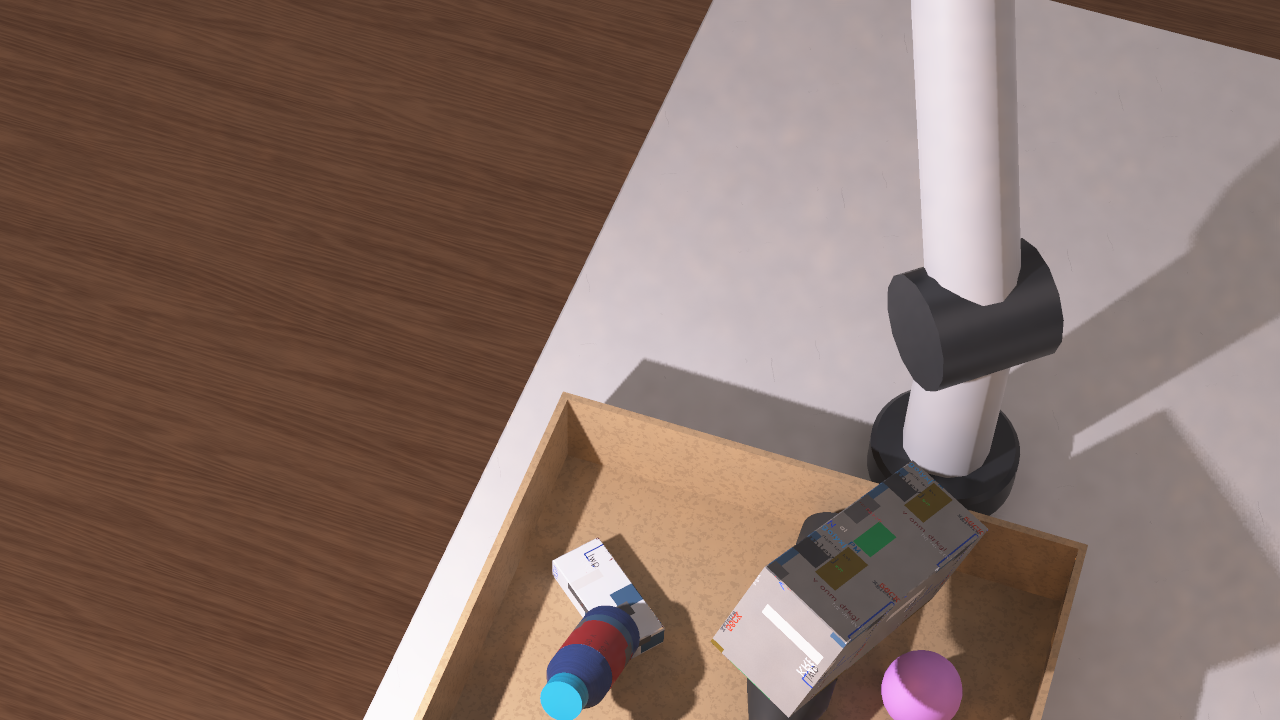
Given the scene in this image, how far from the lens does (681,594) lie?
1730 mm

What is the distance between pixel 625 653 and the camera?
5.368 ft

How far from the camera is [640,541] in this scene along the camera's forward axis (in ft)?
5.767

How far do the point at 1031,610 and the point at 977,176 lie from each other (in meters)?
0.356

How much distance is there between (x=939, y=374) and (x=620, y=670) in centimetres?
30.2

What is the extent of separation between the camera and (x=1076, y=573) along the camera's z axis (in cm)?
166.5

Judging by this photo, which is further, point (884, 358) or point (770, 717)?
point (884, 358)

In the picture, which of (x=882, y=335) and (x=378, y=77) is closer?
(x=882, y=335)

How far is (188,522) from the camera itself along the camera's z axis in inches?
109.38

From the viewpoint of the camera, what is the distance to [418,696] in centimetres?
167.6

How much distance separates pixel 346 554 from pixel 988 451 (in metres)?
1.169

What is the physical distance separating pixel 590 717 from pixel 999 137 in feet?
1.634

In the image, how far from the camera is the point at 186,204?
10.108 feet

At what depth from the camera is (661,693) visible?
1679 mm

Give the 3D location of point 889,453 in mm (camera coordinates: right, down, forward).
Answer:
(188, 71, 1774)

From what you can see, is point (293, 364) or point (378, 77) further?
point (378, 77)

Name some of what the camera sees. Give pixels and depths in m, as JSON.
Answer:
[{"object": "box", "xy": [847, 587], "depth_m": 1.522}]

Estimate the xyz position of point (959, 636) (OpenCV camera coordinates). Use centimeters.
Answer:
(23.3, 20.2, 171.5)
